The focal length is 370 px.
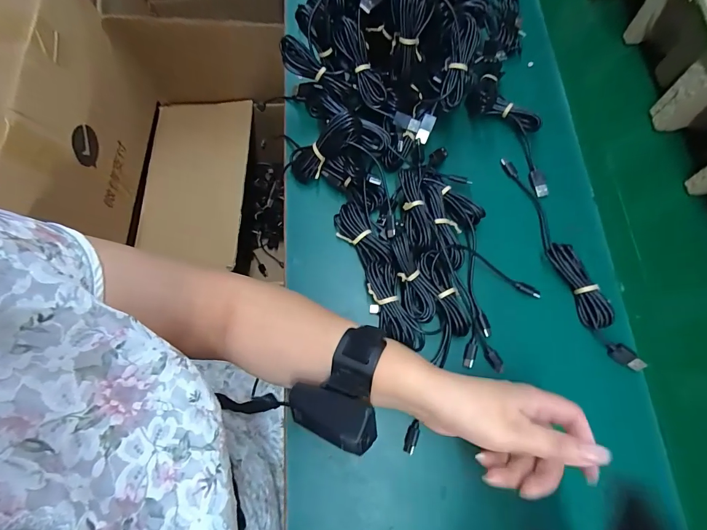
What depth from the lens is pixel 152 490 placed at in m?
0.204

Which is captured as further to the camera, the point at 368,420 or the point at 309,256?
the point at 309,256

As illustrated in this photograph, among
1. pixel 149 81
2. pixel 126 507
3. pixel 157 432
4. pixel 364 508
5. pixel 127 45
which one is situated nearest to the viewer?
pixel 126 507

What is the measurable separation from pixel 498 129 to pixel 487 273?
0.171m

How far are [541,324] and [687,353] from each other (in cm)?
20.0

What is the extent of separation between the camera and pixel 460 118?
16.92 inches

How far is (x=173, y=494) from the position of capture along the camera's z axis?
211 millimetres

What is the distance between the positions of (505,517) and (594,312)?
20.8 centimetres

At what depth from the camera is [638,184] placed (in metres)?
0.499

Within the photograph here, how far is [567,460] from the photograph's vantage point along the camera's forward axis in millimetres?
243

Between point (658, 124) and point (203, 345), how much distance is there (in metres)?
0.574

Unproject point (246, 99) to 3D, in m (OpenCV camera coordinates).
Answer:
(-0.205, -0.318, 0.705)

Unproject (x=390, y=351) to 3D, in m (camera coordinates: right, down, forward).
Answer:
(0.029, 0.068, 0.288)

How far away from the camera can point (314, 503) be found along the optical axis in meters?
0.322

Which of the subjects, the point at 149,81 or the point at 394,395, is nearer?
the point at 394,395

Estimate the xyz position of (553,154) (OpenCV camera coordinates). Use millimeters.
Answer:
(283, -157, 518)

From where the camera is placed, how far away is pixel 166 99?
709 mm

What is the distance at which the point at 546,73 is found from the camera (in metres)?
0.467

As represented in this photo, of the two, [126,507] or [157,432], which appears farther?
[157,432]

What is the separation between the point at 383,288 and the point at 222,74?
1.705ft

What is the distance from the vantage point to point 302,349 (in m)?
0.298

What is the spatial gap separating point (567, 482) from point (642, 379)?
12.7 cm

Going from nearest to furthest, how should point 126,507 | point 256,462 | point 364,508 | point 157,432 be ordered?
1. point 126,507
2. point 157,432
3. point 364,508
4. point 256,462
